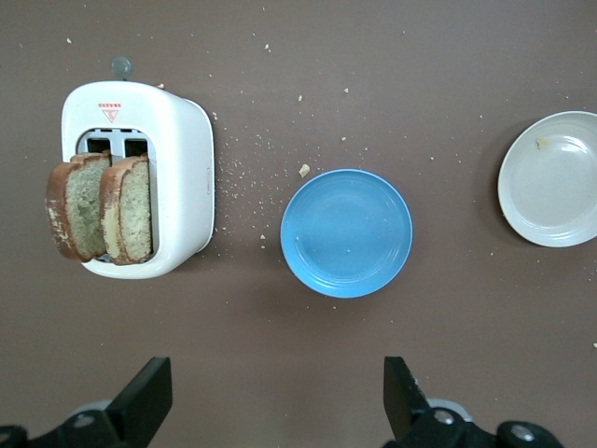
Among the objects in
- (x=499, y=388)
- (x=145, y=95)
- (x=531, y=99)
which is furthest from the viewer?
(x=499, y=388)

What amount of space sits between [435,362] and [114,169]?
558 mm

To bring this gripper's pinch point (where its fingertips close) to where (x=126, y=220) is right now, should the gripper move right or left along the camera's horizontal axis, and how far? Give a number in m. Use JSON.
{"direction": "left", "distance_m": 0.163}

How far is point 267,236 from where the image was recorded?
0.569 metres

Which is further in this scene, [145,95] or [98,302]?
[98,302]

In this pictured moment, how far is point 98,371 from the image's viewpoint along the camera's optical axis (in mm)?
618

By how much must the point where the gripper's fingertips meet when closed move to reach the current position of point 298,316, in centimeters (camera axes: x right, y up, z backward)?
(0.4, -8.4, -43.0)

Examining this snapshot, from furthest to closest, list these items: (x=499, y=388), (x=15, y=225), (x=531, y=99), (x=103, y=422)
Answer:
1. (x=499, y=388)
2. (x=15, y=225)
3. (x=531, y=99)
4. (x=103, y=422)

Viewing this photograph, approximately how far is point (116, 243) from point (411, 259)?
42.1cm

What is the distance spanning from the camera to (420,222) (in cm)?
56.1

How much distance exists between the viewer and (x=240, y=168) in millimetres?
549

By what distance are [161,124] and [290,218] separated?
0.231 metres

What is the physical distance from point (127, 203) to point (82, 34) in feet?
1.097

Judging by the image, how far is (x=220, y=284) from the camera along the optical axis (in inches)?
23.03

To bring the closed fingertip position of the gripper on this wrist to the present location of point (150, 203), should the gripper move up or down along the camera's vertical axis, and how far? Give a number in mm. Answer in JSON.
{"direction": "up", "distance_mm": 89}

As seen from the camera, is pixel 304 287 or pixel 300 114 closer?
pixel 300 114

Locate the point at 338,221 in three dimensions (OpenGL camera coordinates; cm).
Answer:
(5.6, 1.0, -55.7)

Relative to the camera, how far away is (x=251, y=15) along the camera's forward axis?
20.03 inches

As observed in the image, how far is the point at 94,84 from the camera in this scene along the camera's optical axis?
15.02 inches

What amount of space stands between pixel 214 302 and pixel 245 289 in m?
0.058

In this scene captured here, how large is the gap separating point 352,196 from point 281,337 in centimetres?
26.1

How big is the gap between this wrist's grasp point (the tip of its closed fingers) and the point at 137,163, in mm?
286

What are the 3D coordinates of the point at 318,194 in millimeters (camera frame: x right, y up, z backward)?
(25, 50, -545)

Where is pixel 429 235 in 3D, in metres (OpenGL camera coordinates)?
(0.200, -0.012, -0.564)

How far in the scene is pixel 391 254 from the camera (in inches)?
22.02

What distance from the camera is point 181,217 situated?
413 mm

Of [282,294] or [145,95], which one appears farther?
[282,294]
